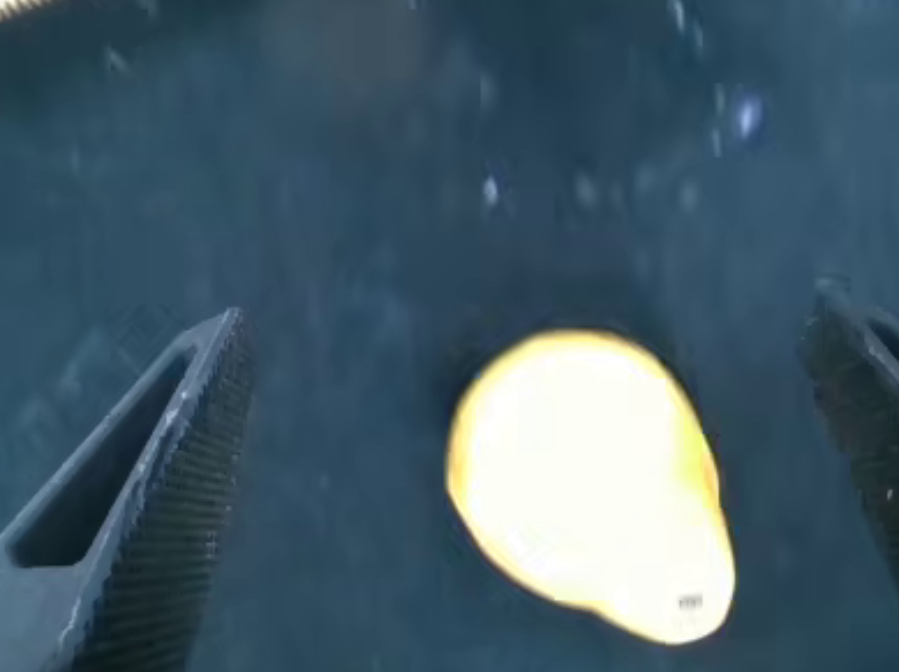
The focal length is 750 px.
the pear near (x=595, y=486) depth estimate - 16.4 centimeters
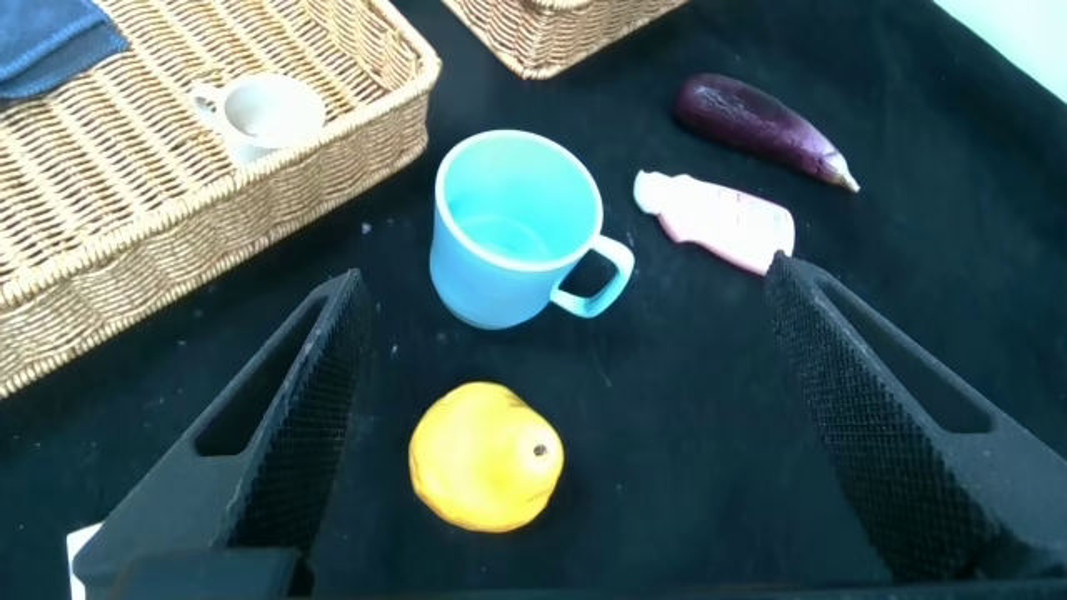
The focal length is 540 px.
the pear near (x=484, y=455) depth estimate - 22.9 centimeters
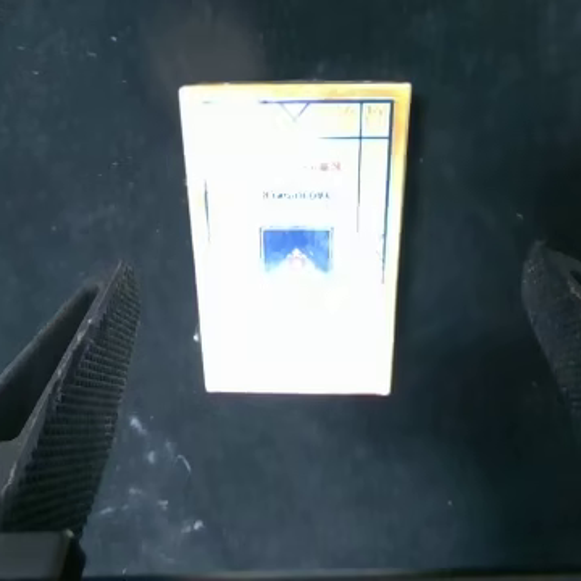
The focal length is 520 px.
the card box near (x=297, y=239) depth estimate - 15.1 centimeters
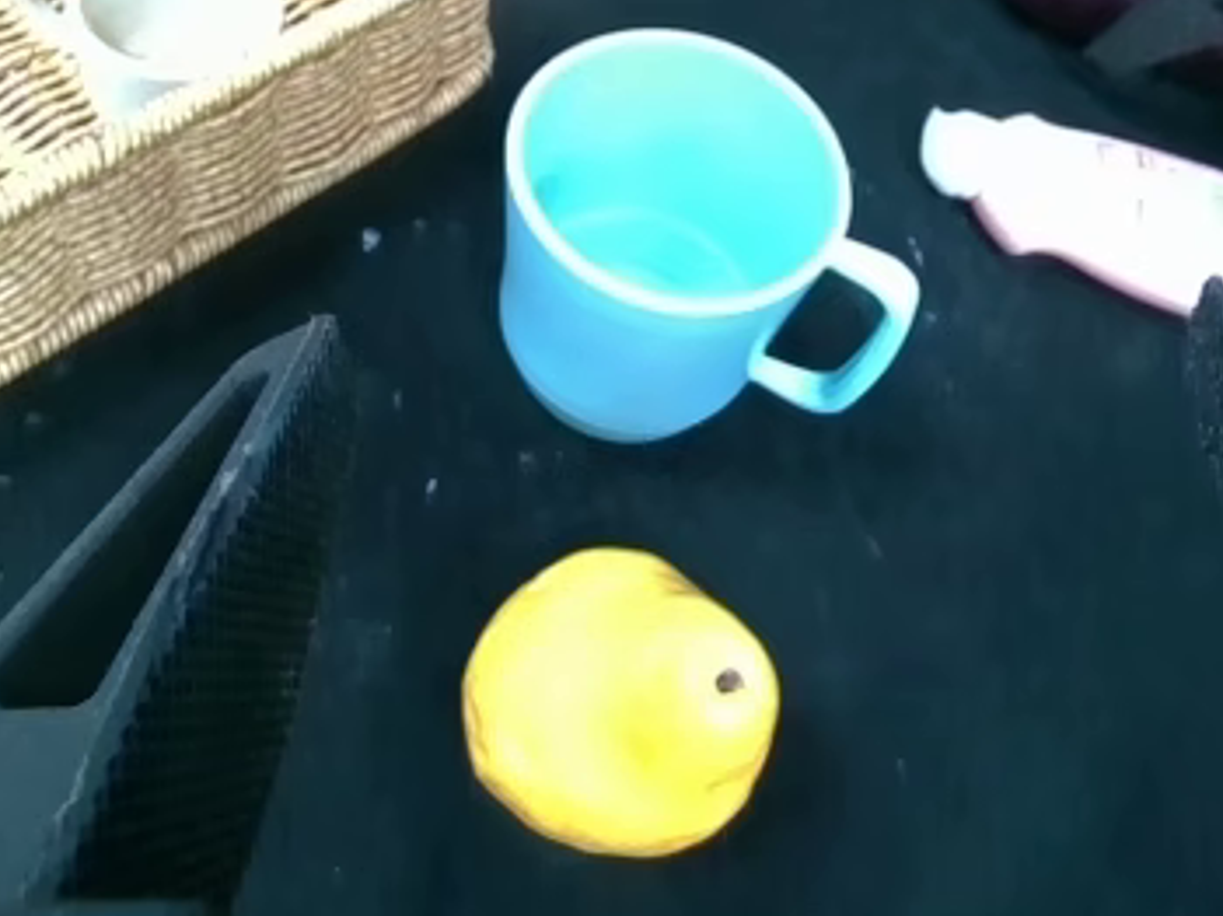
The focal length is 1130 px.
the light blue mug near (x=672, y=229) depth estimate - 33.3 centimeters
